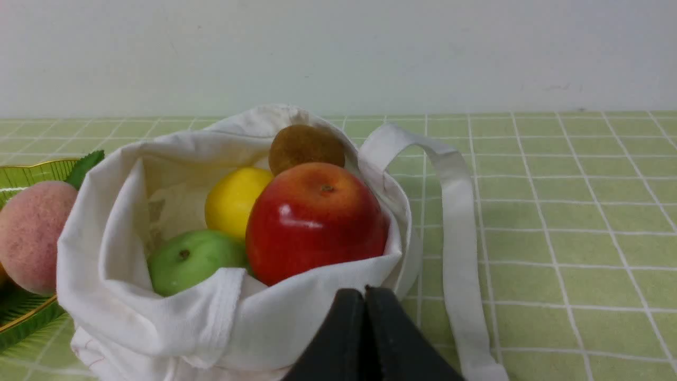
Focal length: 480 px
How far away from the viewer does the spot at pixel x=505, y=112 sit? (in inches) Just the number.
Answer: 22.8
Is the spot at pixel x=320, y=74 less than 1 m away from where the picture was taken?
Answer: Yes
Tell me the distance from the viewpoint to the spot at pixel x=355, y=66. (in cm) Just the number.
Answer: 57.2
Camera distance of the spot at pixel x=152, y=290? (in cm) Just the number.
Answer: 25.7
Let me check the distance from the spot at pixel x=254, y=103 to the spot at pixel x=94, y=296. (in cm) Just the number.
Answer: 44.0
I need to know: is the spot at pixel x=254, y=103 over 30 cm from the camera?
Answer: Yes
